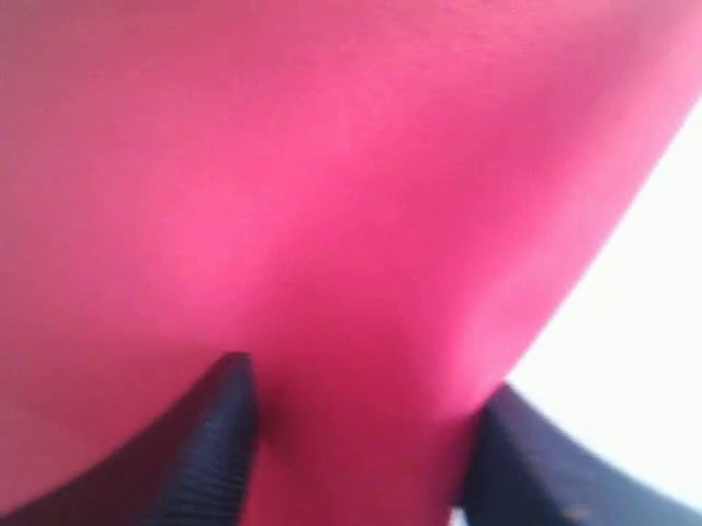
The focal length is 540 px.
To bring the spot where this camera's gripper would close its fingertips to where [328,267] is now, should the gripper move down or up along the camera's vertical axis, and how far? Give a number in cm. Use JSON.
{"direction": "up", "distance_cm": 2.8}

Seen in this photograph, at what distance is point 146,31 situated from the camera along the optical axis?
0.13 metres

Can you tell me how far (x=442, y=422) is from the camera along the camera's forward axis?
4.66 inches

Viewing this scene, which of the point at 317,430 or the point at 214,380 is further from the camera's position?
the point at 317,430

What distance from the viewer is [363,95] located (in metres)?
0.12

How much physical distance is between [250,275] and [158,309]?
0.082 ft

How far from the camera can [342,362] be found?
0.12 meters

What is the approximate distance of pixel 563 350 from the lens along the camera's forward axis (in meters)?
0.12

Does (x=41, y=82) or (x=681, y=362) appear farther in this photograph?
(x=41, y=82)

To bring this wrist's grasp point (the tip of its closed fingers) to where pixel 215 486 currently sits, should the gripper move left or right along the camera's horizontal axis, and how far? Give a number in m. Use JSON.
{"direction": "left", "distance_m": 0.022}

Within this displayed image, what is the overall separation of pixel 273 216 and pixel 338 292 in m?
0.02

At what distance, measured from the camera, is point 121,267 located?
135 mm

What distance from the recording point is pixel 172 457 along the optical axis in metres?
0.08

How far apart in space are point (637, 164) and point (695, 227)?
1.8 cm

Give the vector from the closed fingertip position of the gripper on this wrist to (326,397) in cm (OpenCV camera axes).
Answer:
(-0.7, 0.1, 0.2)

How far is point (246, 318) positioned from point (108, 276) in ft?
0.12

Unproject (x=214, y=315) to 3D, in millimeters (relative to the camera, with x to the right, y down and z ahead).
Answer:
(-32, 18, 131)

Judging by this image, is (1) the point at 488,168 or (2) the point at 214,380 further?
(1) the point at 488,168

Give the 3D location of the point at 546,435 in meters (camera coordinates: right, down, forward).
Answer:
(0.030, 0.030, 0.084)

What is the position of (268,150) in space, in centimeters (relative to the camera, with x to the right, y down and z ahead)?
(-1.9, -2.2, 12.8)

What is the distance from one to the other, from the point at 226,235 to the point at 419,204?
0.153 feet

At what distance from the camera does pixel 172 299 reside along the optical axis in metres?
0.13

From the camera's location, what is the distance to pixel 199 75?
5.11 inches

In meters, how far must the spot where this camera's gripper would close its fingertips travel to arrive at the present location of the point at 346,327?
0.01
